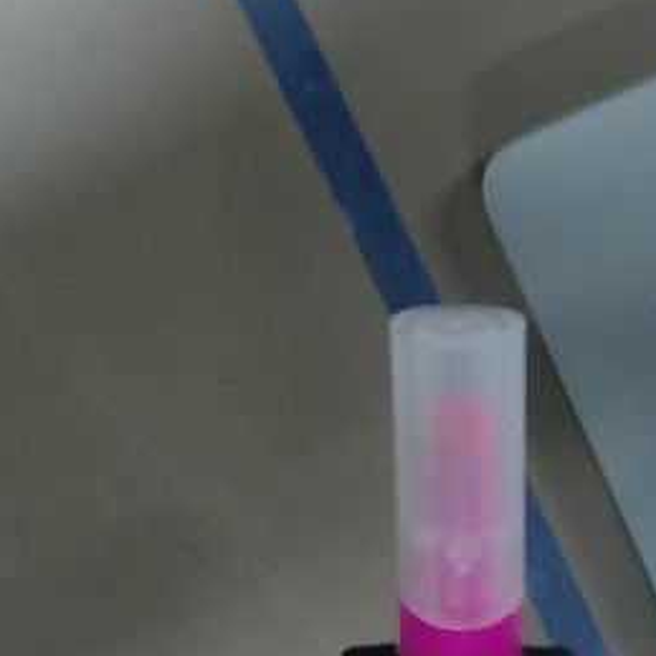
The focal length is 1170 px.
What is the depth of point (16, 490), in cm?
23.6
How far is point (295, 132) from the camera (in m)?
0.223
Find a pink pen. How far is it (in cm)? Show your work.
Pixel: (457, 355)
Endpoints: (401, 604), (520, 604)
Apparent size = 520 − 401 = 119 px
True size ≈ 1.5 cm
Depth = focal length × true size ÷ apparent size = 1170 × 1.5 ÷ 119 = 14.7 cm
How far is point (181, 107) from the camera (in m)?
0.223
